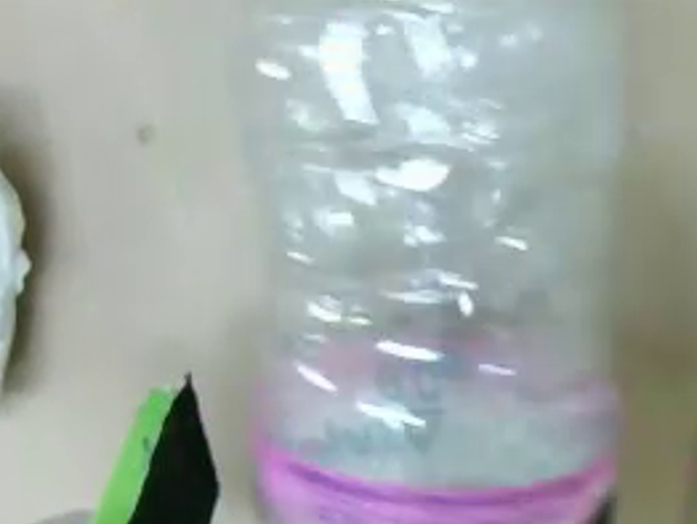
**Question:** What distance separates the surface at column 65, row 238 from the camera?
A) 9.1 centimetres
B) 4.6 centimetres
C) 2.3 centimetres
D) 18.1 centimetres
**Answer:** D

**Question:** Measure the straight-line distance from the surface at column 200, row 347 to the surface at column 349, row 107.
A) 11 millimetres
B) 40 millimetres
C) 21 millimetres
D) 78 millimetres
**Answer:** D

